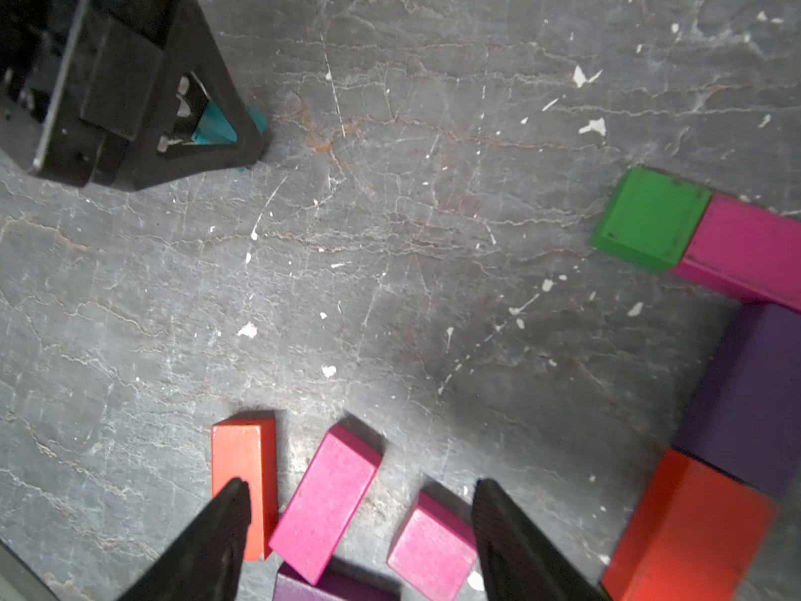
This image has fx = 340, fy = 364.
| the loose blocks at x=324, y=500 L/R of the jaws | left |
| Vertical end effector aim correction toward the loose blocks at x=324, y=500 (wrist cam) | down |
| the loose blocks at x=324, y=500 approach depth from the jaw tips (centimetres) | 4.0 |
